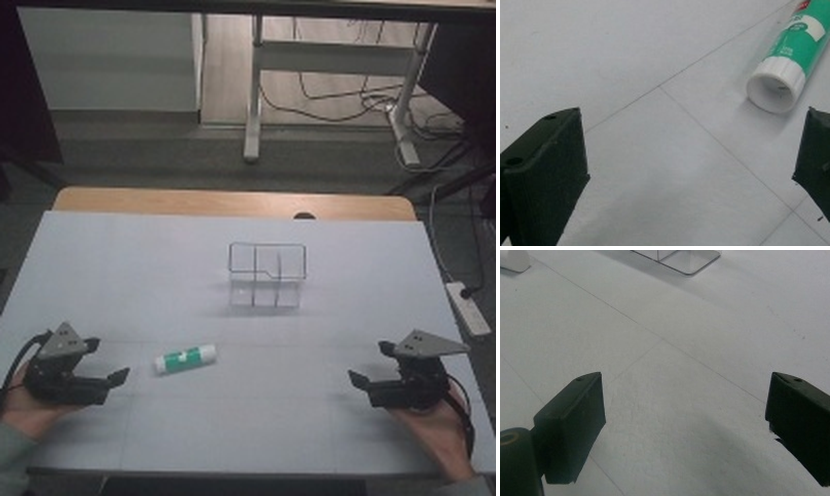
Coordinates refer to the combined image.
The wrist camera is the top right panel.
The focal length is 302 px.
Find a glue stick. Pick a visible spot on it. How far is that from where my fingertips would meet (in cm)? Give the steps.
Where the fingertips would meet: pixel (685, 143), depth ≈ 10.8 cm
Glue stick: pixel (793, 53), depth ≈ 14.5 cm
Ahead = object depth − fingertip depth = 14.5 − 10.8 = 3.7 cm
Right of the fingertips ≈ 5.4 cm
Down from the fingertips ≈ -4.5 cm
Total distance = √(ahead² + right² + down²) = √(3.7² + 5.4² + (-4.5)²) = 7.9 cm
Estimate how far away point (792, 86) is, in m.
0.14
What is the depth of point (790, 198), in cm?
13.7
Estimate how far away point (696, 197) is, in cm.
13.6
